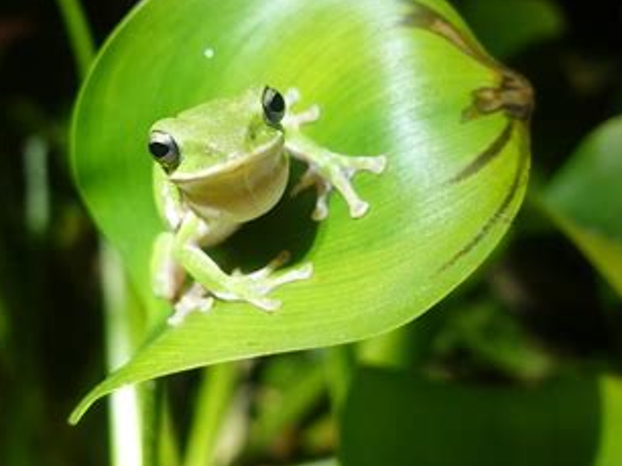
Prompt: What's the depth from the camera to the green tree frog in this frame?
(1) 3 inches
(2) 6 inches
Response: 2

